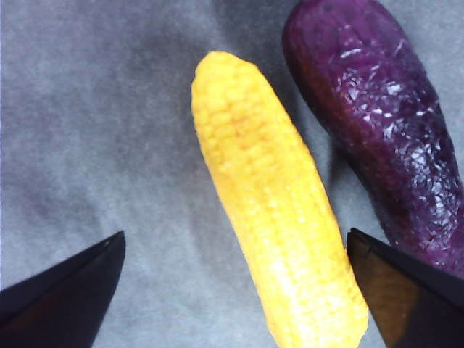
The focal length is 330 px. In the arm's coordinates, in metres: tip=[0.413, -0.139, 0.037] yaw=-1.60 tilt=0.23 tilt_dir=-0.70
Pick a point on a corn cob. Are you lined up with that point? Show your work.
Corn cob: pixel (275, 204)
Going straight down, the gripper lands at: (230, 222)
Error right in the image ≈ 0.010 m
Error up in the image ≈ 0.020 m
Image right, in the arm's axes = (cos(yaw), sin(yaw)) = (cos(-1.60), sin(-1.60)) = (-0.029, -1.000)
Image up, in the arm's axes = (-sin(yaw), cos(yaw)) = (1.000, -0.029)
Move = error right * image right + error up * image up = 0.010 * (-0.029, -1.000) + 0.020 * (1.000, -0.029) = (0.020, -0.011) m
Target = tip + move = (0.413, -0.139) + (0.020, -0.011) = (0.433, -0.150) m
Distance to move = sqrt(0.020^2 + (-0.011)^2) = 0.023 m
Lined up (within 0.02 m)? 0.023 >= 0.02, so no
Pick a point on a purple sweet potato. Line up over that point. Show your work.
Purple sweet potato: pixel (377, 123)
Going straight down, the gripper lands at: (230, 222)
Error right in the image ≈ 0.047 m
Error up in the image ≈ 0.046 m
Image right, in the arm's axes = (cos(yaw), sin(yaw)) = (cos(-1.60), sin(-1.60)) = (-0.029, -1.000)
Image up, in the arm's axes = (-sin(yaw), cos(yaw)) = (1.000, -0.029)
Move = error right * image right + error up * image up = 0.047 * (-0.029, -1.000) + 0.046 * (1.000, -0.029) = (0.045, -0.048) m
Target = tip + move = (0.413, -0.139) + (0.045, -0.048) = (0.458, -0.187) m
Distance to move = sqrt(0.045^2 + (-0.048)^2) = 0.066 m
Lined up to begin with (within 0.02 m)? 0.066 >= 0.02, so no
